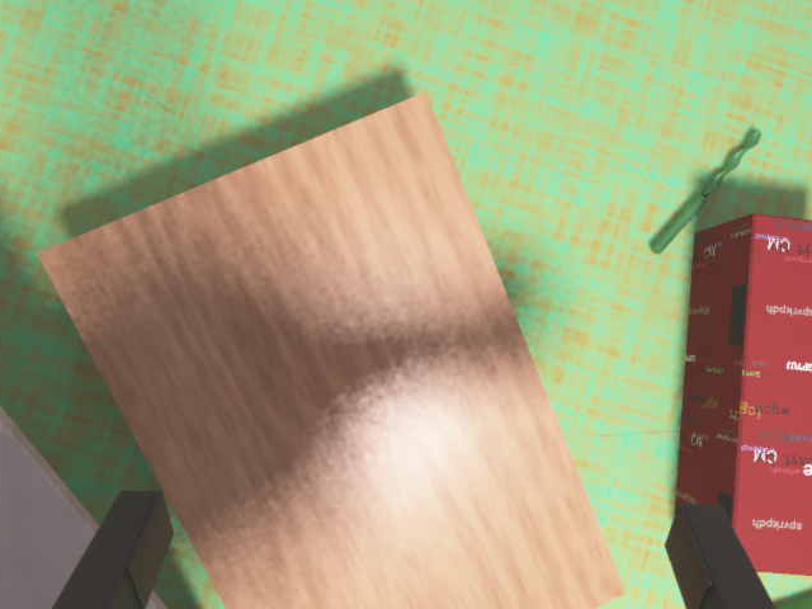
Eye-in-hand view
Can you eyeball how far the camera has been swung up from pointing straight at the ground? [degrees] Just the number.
4

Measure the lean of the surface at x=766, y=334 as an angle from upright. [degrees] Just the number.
90

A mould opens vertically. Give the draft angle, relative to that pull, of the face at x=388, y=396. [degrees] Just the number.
79

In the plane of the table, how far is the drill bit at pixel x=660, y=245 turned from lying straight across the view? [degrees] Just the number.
47

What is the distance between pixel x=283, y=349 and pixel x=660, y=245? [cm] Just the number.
14

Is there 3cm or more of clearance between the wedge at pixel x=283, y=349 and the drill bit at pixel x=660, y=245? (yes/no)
Yes

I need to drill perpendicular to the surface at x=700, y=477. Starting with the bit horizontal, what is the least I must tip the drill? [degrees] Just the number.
0

